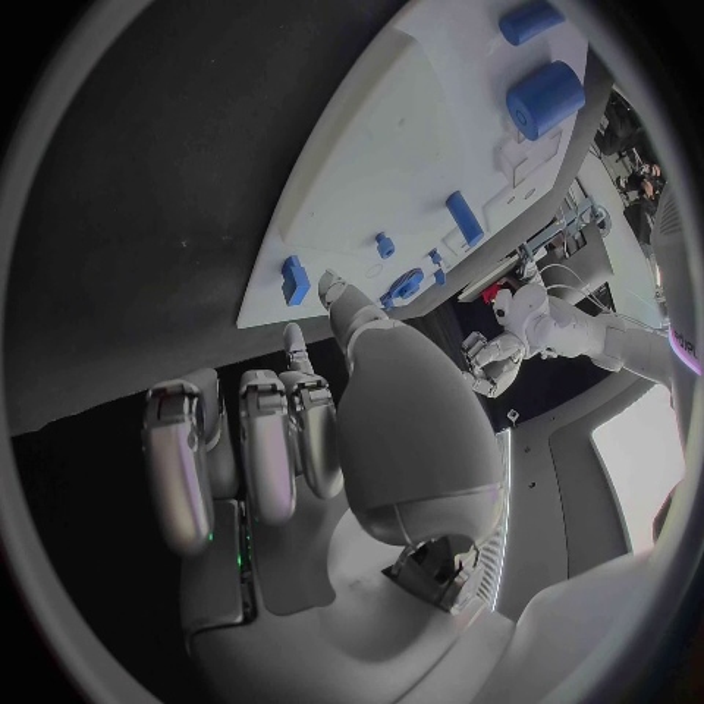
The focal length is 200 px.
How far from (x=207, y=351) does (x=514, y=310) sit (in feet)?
1.610

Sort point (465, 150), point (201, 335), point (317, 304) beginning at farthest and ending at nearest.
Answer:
point (317, 304), point (201, 335), point (465, 150)

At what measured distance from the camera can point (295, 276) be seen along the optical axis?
5.20 inches

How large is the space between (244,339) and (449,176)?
249 mm

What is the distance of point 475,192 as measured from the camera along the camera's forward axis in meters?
0.150

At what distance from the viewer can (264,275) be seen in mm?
141

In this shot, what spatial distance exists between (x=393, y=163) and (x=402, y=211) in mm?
45

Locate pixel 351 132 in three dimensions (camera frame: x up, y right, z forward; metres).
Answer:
(0.076, 0.002, 0.065)

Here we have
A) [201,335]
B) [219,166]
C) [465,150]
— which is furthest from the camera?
[201,335]

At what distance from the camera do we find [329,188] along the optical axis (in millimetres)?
87

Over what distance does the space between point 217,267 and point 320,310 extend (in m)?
0.147

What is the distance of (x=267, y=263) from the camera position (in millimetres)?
132

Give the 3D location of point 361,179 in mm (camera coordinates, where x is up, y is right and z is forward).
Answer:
(74, 8, 90)

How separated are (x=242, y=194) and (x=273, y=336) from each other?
0.190 metres

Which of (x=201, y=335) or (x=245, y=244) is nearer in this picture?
(x=245, y=244)

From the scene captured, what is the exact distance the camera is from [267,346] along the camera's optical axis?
281 mm

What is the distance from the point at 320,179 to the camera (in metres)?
0.080

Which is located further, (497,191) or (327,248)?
(497,191)

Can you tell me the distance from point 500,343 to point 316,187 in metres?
0.367

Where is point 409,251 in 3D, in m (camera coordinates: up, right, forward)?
(0.095, 0.074, 0.214)

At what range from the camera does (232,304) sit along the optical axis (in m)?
0.159

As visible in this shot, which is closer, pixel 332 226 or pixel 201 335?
pixel 332 226

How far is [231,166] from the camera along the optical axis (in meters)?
0.069
